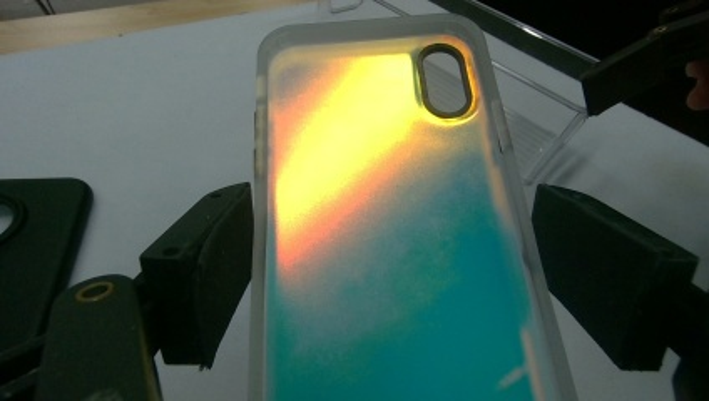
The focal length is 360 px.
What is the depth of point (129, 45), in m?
0.314
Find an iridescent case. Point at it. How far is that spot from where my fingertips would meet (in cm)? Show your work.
Where the fingertips would meet: pixel (387, 207), depth: about 11.2 cm
Iridescent case: pixel (402, 313), depth: about 8.0 cm
Forward = object depth - fingertip depth = 8.0 - 11.2 = -3.2 cm
Right of the fingertips: about 0.1 cm
Down from the fingertips: about 2.3 cm
Straight-line distance = sqrt(forward^2 + right^2 + down^2) = sqrt((-3.2)^2 + 0.1^2 + 2.3^2) = 3.9 cm
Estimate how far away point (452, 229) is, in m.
0.086
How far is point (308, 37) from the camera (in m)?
0.110
